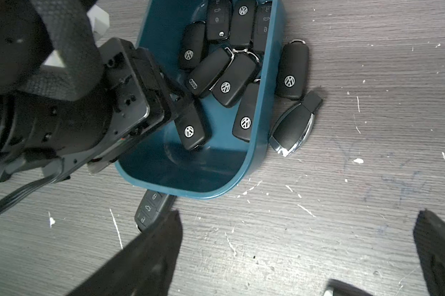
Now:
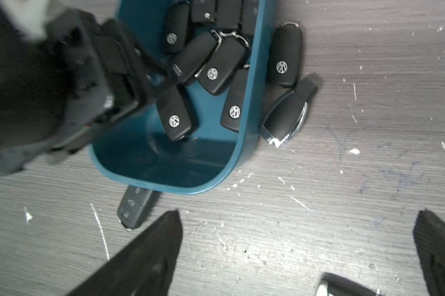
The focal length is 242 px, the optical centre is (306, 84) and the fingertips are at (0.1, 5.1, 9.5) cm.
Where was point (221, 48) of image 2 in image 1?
[234, 63]
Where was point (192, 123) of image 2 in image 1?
[206, 134]
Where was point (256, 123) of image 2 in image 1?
[265, 133]
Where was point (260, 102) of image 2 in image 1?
[269, 113]
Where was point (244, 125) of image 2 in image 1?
[255, 134]
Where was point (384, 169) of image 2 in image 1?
[387, 178]
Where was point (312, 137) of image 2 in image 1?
[318, 147]
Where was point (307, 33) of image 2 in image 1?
[314, 49]
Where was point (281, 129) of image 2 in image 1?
[289, 139]
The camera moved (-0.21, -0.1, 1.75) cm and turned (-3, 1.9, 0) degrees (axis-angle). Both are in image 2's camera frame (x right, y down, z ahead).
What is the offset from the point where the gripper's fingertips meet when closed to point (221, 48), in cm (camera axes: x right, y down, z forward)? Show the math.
In image 1: (234, 63)
Lens distortion: small
Without the rotation = (234, 63) rotated by (3, -1.9, 0) degrees = (225, 50)
Disparity in x = 225 - 221 = 4 px, too small to triangulate
Estimated depth ≈ 27.3 cm
Right of the camera ≈ -9.5 cm
Down from the camera ≈ -3.8 cm
From the fingertips = (right, down, depth) - fingertips = (-9.5, -3.8, 27.3) - (0.1, 5.1, 9.5) = (-9.6, -8.9, 17.8) cm
Between the fingers? no
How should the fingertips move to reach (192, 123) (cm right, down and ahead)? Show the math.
In image 1: (206, 134)
Lens distortion: small
Without the rotation = (206, 134) rotated by (3, -1.9, 0) degrees = (197, 122)
Disparity in x = 197 - 192 = 5 px, too small to triangulate
Estimated depth ≈ 27.1 cm
Right of the camera ≈ -12.7 cm
Down from the camera ≈ 4.1 cm
From the fingertips = (right, down, depth) - fingertips = (-12.7, 4.1, 27.1) - (0.1, 5.1, 9.5) = (-12.8, -1.0, 17.6) cm
Between the fingers? no
